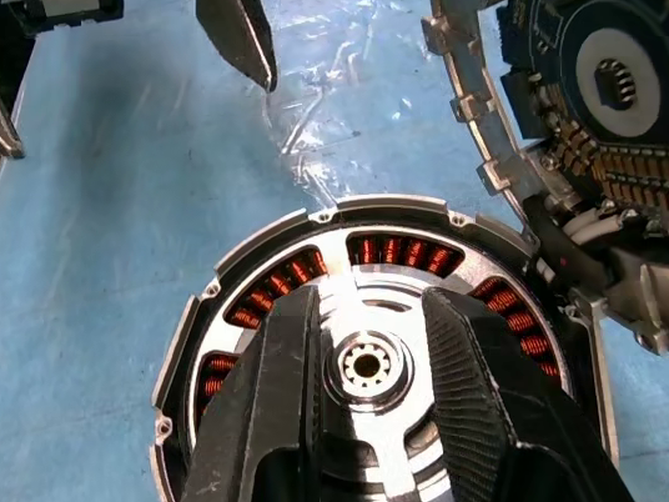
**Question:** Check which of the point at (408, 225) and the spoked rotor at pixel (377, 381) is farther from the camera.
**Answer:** the point at (408, 225)

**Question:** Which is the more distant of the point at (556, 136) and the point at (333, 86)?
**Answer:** the point at (333, 86)

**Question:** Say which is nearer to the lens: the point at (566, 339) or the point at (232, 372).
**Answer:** the point at (232, 372)

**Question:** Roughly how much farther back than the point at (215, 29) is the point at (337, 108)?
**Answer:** 3.2 centimeters

